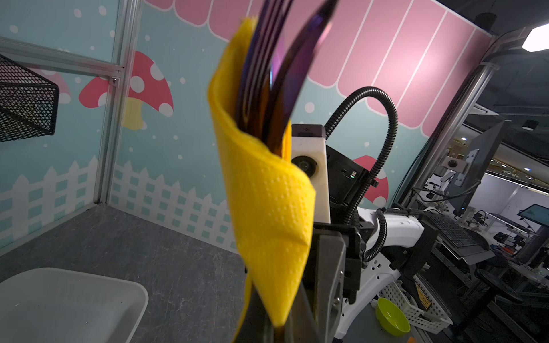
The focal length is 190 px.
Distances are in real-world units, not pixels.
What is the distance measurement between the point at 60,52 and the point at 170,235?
20.99 inches

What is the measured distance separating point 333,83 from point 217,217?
60.0 cm

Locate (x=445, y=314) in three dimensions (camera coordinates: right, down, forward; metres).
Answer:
(0.656, 0.550, 0.753)

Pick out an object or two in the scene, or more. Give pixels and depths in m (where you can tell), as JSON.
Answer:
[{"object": "napkin", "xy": [268, 202]}, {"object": "utensils", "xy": [280, 76]}, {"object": "white tray", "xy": [59, 296], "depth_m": 0.401}]

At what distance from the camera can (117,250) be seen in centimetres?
54.8

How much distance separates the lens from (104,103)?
23.47 inches

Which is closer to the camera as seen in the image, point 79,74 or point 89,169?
point 79,74

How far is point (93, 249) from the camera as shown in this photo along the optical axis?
0.524m

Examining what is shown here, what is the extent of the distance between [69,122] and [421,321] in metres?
1.307

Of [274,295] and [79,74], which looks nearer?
[274,295]

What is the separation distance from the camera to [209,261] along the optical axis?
635 millimetres

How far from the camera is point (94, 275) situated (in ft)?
1.345

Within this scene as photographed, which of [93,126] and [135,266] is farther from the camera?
[93,126]

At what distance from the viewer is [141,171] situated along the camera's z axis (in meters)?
0.690

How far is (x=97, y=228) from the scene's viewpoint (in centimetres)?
58.1

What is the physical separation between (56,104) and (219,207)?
19.45 inches

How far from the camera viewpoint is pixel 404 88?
0.605m

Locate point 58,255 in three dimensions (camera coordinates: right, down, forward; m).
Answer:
(-0.549, 0.211, 0.479)
